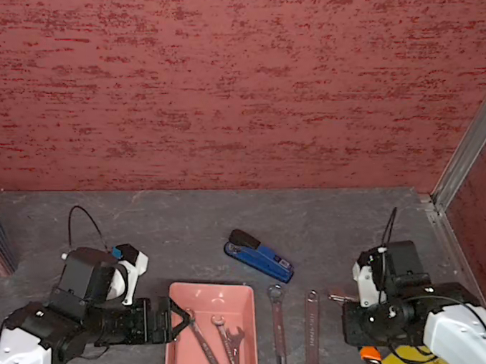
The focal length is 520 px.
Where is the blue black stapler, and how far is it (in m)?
(241, 246), 1.107 m
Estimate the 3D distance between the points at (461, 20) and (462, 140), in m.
0.29
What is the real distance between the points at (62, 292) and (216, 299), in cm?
44.9
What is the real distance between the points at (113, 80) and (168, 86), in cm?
11.0
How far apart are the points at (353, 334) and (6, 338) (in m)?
0.51
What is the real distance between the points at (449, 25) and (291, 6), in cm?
29.6
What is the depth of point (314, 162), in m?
1.20
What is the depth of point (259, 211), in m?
1.22
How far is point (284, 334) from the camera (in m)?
1.00
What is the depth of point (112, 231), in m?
1.17
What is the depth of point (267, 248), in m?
1.15
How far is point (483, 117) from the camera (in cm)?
107.1
